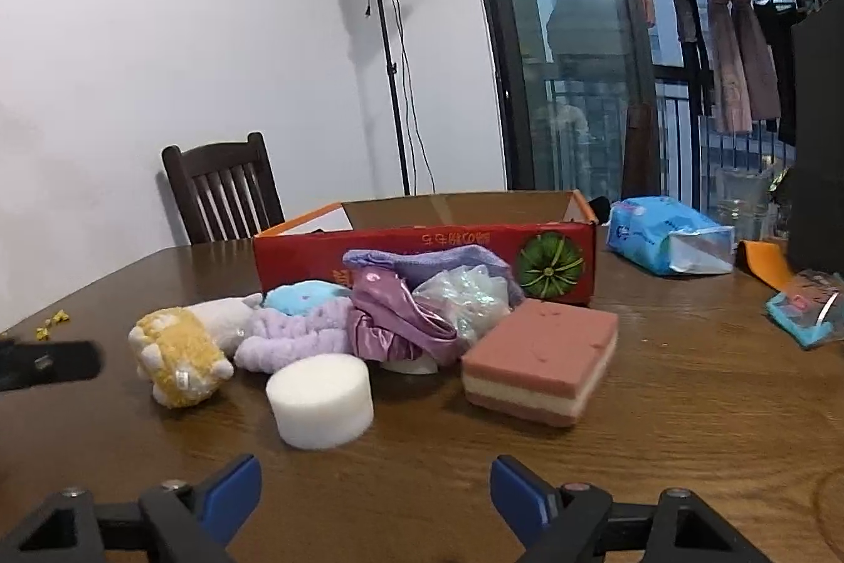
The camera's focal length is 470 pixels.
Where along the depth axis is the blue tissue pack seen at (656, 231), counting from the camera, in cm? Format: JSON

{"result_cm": 42}

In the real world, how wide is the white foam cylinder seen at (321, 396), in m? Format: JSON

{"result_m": 0.06}

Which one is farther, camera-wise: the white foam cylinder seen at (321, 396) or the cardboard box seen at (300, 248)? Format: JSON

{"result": "cardboard box"}

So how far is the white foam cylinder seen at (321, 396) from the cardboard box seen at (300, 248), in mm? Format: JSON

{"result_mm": 225}

